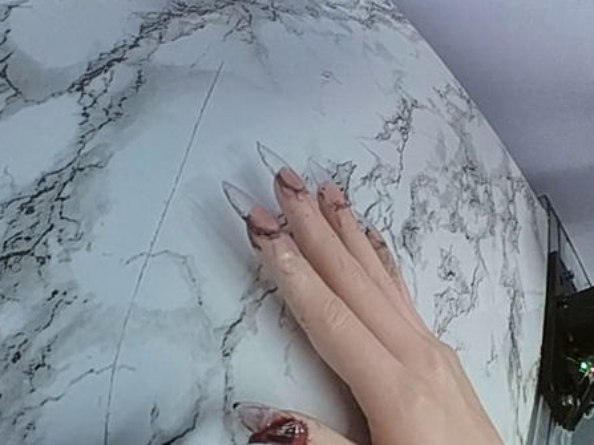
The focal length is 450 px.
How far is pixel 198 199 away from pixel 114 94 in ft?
0.17

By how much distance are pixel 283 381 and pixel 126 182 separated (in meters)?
0.09

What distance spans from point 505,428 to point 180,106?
0.26m

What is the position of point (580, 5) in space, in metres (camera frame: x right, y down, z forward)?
(0.325, -0.251, 0.406)

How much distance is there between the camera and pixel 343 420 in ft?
0.53

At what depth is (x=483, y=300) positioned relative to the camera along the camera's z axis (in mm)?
276

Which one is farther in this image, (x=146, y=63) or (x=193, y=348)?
(x=146, y=63)

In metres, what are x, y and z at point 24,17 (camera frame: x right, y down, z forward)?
(-0.107, -0.086, 0.146)

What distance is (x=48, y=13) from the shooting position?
15.4 cm

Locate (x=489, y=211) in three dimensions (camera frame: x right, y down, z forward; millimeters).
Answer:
(160, -11, 350)

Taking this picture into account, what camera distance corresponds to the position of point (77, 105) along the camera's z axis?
0.476ft

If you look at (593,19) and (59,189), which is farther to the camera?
(593,19)

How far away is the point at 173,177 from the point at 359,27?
0.835 ft

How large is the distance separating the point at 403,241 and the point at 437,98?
203 mm

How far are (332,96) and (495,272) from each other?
0.17 meters

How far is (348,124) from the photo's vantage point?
0.26 m

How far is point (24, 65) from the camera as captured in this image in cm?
13.7

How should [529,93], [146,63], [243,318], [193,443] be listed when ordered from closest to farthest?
[193,443] < [243,318] < [146,63] < [529,93]

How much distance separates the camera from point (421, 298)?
0.23 m

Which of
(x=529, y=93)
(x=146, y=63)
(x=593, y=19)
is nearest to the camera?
(x=146, y=63)

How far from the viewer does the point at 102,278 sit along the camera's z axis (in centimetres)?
12.5

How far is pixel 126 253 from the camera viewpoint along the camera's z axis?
0.440 ft

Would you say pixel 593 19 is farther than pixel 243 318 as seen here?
Yes
